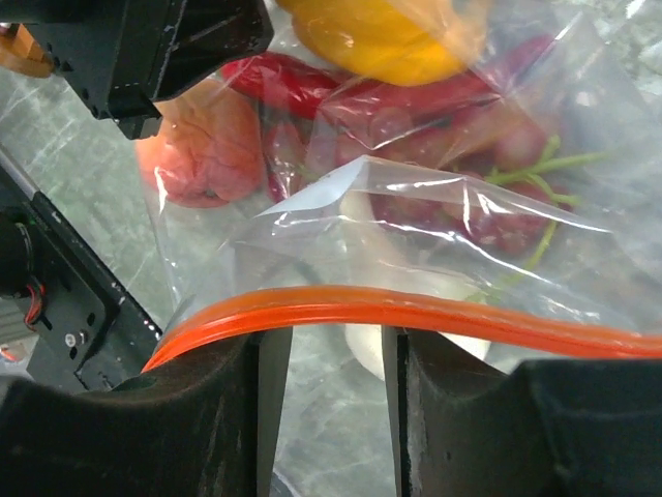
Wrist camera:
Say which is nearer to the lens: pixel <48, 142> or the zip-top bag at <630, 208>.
the zip-top bag at <630, 208>
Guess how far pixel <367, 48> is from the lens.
17 centimetres
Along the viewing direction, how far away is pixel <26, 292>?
34 centimetres
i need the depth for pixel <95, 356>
33 centimetres
